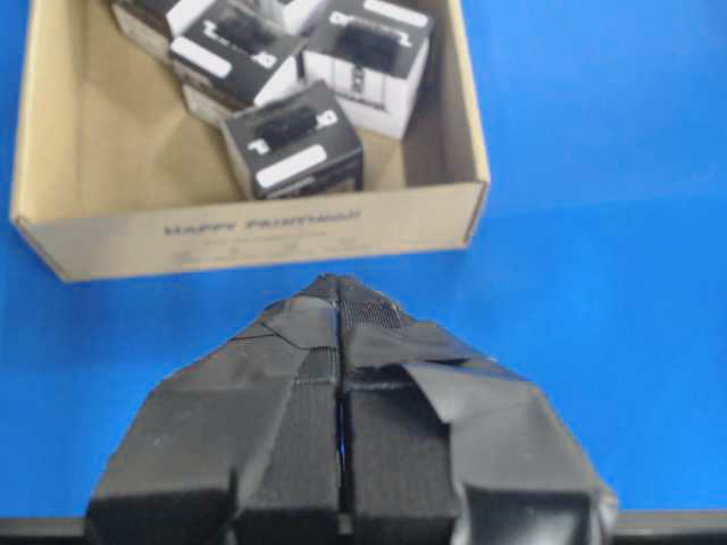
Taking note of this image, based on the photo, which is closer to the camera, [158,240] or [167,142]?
[158,240]

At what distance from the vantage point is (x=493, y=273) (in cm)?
39.0

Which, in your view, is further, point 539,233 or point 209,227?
point 539,233

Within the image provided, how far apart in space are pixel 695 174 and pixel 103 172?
34.1 cm

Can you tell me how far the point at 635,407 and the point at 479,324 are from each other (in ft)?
0.284

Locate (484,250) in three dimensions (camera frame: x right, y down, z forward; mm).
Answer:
(74, -10, 396)

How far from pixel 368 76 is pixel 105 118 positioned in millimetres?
162

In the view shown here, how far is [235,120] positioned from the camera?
36.4 cm

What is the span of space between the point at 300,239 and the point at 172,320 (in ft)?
0.262

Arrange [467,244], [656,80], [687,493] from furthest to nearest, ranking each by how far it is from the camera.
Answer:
[656,80] → [467,244] → [687,493]

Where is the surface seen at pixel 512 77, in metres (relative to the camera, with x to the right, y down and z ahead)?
(0.101, -0.117, 0.445)

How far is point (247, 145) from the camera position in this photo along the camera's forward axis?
14.05 inches

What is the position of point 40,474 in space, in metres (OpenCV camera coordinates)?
(-0.148, 0.099, 0.344)

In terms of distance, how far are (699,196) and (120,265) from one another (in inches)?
12.69

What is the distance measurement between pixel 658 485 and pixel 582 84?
0.783 ft

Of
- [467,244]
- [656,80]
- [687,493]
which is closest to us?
[687,493]

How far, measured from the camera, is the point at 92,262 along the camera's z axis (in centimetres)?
36.9

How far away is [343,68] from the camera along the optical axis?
1.254 feet

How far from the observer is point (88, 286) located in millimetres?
385

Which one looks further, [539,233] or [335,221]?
[539,233]

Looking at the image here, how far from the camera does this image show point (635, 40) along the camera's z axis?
0.459 metres

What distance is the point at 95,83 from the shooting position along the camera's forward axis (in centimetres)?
43.7

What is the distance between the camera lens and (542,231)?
0.401 m
